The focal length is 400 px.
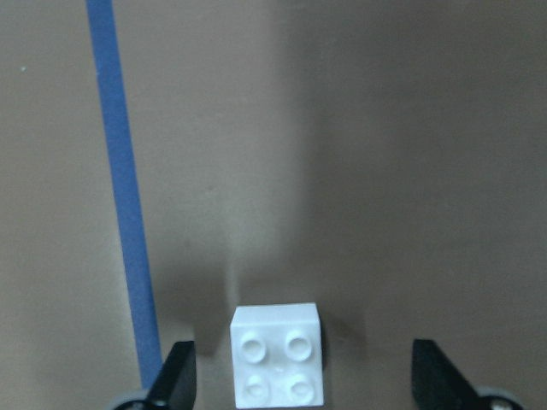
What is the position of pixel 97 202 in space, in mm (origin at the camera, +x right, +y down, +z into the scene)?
(-73, -1, 161)

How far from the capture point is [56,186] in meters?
0.16

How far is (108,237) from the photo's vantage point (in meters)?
0.16

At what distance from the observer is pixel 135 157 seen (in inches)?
6.26

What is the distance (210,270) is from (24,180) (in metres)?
0.08

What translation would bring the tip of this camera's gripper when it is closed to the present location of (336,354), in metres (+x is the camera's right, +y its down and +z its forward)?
(0.013, 0.004, 0.005)

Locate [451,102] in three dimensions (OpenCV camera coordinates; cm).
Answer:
(6.8, -4.0, 15.3)

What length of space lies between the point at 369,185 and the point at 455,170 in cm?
3.4

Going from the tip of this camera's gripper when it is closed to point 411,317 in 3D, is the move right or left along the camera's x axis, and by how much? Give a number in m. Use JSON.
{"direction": "right", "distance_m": 0.043}

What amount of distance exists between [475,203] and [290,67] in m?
0.09

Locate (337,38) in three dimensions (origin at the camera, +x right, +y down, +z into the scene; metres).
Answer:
(0.023, -0.064, 0.152)

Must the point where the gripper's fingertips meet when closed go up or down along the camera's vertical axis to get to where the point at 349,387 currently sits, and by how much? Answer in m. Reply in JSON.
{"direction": "down", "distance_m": 0.019}

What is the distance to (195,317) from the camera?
165 millimetres

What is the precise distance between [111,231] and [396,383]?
134 millimetres

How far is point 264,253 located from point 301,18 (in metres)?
0.09

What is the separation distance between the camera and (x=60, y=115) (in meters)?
0.16

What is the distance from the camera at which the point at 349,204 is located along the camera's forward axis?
0.16 metres

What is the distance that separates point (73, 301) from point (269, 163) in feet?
0.33

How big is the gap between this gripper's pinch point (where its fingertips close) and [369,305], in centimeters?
3.1

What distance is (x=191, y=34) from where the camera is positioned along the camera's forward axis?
0.15 meters

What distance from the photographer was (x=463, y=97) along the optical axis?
0.15 meters

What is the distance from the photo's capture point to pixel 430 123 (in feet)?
0.51
